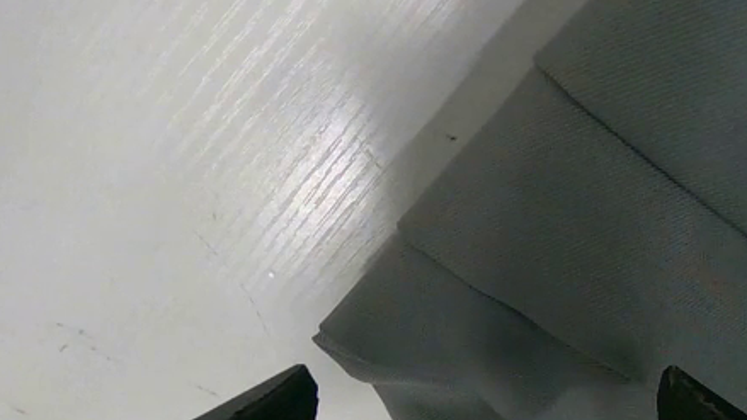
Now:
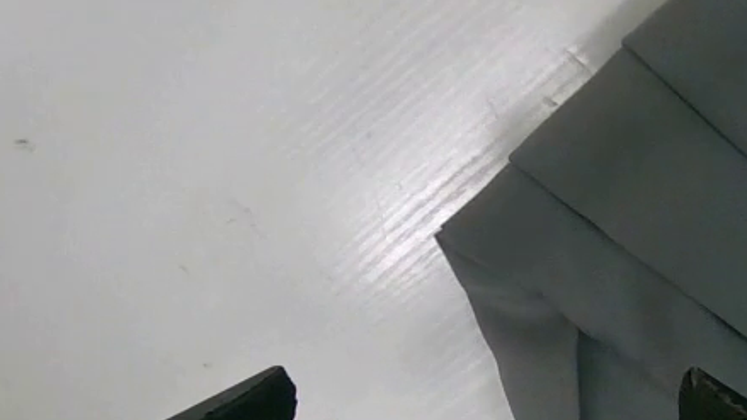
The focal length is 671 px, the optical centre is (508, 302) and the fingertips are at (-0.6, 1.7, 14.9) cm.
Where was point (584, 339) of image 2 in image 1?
out of view
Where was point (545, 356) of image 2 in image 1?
out of view
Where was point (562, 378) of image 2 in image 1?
out of view
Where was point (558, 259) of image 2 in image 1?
[478, 344]
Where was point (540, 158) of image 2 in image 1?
[436, 226]
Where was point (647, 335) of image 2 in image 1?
out of view
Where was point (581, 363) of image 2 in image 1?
out of view
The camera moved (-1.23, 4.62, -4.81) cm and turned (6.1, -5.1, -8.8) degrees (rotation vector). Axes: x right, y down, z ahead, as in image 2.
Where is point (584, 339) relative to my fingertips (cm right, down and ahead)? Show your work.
In image 1: out of view, so can't triangulate
Depth by eye ≈ 23.9 cm
Right of the camera = (x − centre x) × depth ÷ focal length = (584 − 508) × 23.9 ÷ 671 = 2.7 cm
Down from the camera = (y − centre y) × depth ÷ focal length = (339 − 302) × 23.9 ÷ 671 = 1.3 cm
Offset = (right, down, depth) − fingertips = (2.7, 1.3, 23.9) − (-0.6, 1.7, 14.9) = (3.3, -0.4, 9.0) cm
Between the fingers? no
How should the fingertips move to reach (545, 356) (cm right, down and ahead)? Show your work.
In image 1: out of view, so can't triangulate
Depth by eye ≈ 24.3 cm
Right of the camera = (x − centre x) × depth ÷ focal length = (545 − 508) × 24.3 ÷ 671 = 1.3 cm
Down from the camera = (y − centre y) × depth ÷ focal length = (356 − 302) × 24.3 ÷ 671 = 2.0 cm
Offset = (right, down, depth) − fingertips = (1.3, 2.0, 24.3) − (-0.6, 1.7, 14.9) = (1.9, 0.3, 9.4) cm
Between the fingers? no
